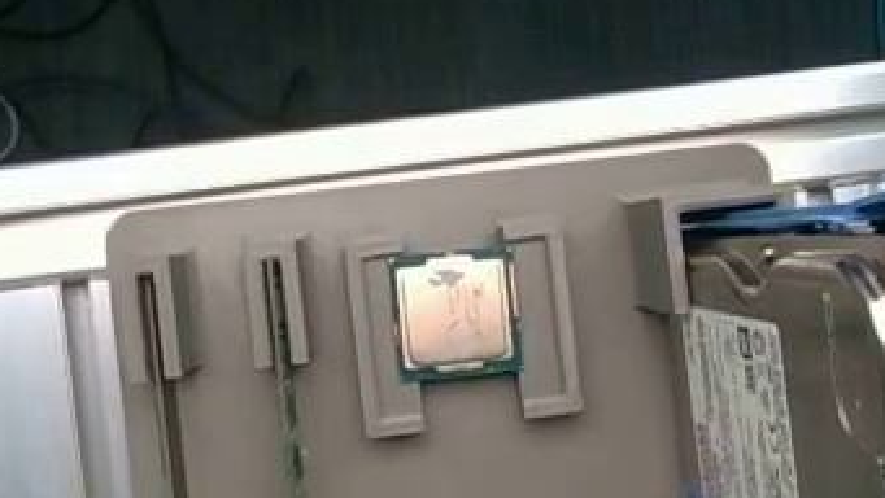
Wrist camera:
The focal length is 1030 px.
Let's figure out how wide the processor chip at x=455, y=299 is.
0.035 m
